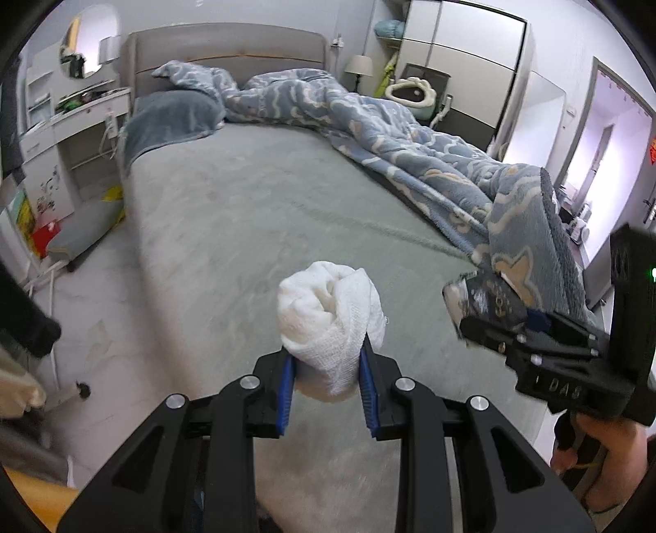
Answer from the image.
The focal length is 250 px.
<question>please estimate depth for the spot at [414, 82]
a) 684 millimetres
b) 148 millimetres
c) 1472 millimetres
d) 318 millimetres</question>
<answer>c)</answer>
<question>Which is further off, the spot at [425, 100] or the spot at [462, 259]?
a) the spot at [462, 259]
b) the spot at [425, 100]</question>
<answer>b)</answer>
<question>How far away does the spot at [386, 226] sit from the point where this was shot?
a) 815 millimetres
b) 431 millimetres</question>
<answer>b)</answer>
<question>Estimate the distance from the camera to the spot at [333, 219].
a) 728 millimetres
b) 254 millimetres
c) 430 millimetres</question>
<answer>c)</answer>
